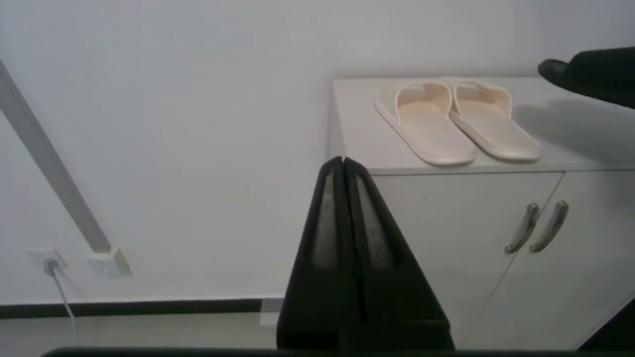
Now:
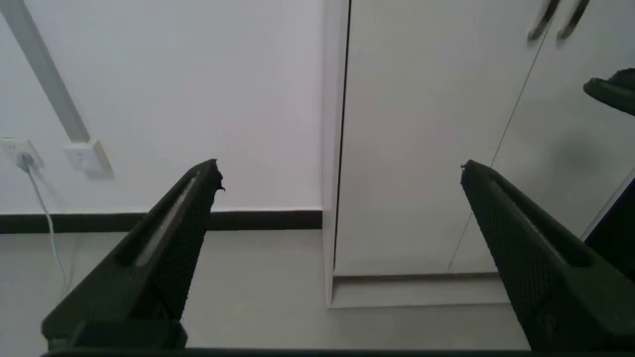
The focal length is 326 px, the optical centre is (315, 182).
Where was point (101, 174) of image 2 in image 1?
[120, 275]
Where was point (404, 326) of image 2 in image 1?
out of view
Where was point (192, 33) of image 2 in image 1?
[206, 173]
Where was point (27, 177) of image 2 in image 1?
[52, 279]
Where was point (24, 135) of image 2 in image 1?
[49, 247]
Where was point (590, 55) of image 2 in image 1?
[559, 258]
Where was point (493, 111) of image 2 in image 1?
[476, 290]
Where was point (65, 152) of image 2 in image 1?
[88, 262]
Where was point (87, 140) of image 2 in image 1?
[109, 250]
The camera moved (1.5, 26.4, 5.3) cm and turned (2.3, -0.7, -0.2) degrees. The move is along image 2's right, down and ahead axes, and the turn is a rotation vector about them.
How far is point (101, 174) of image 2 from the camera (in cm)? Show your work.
In image 1: (120, 275)
Lens distortion: small
Without the rotation = (120, 275) rotated by (-2.3, 0.7, 0.2) degrees = (123, 288)
Disparity in y = 288 - 174 = 114 px
Pixels from centre = 288 - 182 = 106 px
Depth = (focal length * move down - pixels from centre * move ahead) / disparity = (326 * 26.4 - 106 * 5.3) / 114 = (8606.4 - 561.8) / 114 = 8044.6 / 114 = 70.6 cm
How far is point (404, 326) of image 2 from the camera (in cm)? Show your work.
In image 1: out of view, so can't triangulate
Estimated depth ~ 65.7 cm
